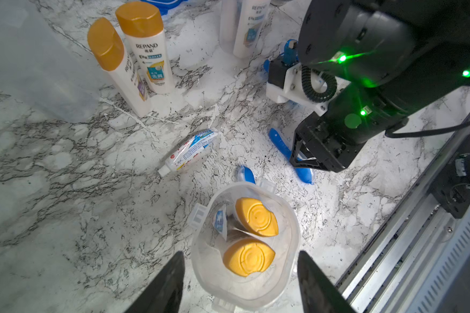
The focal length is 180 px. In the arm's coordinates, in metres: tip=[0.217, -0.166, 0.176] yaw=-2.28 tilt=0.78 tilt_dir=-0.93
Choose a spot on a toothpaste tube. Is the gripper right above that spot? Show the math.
Toothpaste tube: pixel (196, 144)
Spot straight below the gripper: (225, 245)
Offset right in the picture ≈ -0.028 m
Offset up in the picture ≈ 0.112 m
Picture right, in the arm's axes = (cos(yaw), sin(yaw)) = (cos(-2.28), sin(-2.28)) = (-0.651, -0.759)
Picture up, in the arm's axes = (-sin(yaw), cos(yaw)) = (0.759, -0.651)
Move = offset right × picture right + offset up × picture up = -0.028 × (-0.651, -0.759) + 0.112 × (0.759, -0.651) = (0.103, -0.052) m
Goal = tip + move = (0.217, -0.166) + (0.103, -0.052) = (0.320, -0.218) m
Distance to move = √(0.103² + (-0.052)²) = 0.115 m
Lined up (within 0.02 m)? 0.115 ≥ 0.02, so no
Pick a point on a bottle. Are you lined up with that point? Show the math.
Bottle: pixel (139, 18)
Spot straight below the gripper: (225, 245)
Offset right in the picture ≈ -0.087 m
Offset up in the picture ≈ 0.193 m
Picture right, in the arm's axes = (cos(yaw), sin(yaw)) = (cos(-2.28), sin(-2.28)) = (-0.651, -0.759)
Picture up, in the arm's axes = (-sin(yaw), cos(yaw)) = (0.759, -0.651)
Move = offset right × picture right + offset up × picture up = -0.087 × (-0.651, -0.759) + 0.193 × (0.759, -0.651) = (0.203, -0.060) m
Goal = tip + move = (0.217, -0.166) + (0.203, -0.060) = (0.420, -0.226) m
Distance to move = √(0.203² + (-0.060)²) = 0.212 m
Lined up (within 0.02 m)? 0.212 ≥ 0.02, so no
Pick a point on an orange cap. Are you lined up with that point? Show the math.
Orange cap: pixel (105, 42)
Spot straight below the gripper: (225, 245)
Offset right in the picture ≈ -0.110 m
Offset up in the picture ≈ 0.161 m
Picture right, in the arm's axes = (cos(yaw), sin(yaw)) = (cos(-2.28), sin(-2.28)) = (-0.651, -0.759)
Picture up, in the arm's axes = (-sin(yaw), cos(yaw)) = (0.759, -0.651)
Move = offset right × picture right + offset up × picture up = -0.110 × (-0.651, -0.759) + 0.161 × (0.759, -0.651) = (0.194, -0.021) m
Goal = tip + move = (0.217, -0.166) + (0.194, -0.021) = (0.411, -0.187) m
Distance to move = √(0.194² + (-0.021)²) = 0.195 m
Lined up (within 0.02 m)? 0.195 ≥ 0.02, so no
